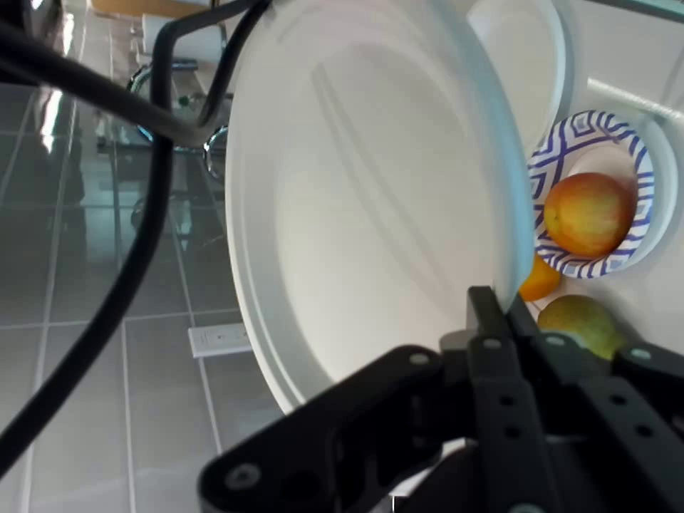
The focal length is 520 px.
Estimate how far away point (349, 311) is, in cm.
23.3
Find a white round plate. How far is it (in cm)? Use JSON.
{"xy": [517, 27], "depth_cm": 58.7}
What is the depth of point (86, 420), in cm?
69.1
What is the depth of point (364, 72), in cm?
19.3
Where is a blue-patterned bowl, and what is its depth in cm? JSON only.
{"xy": [590, 144], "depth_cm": 50.2}
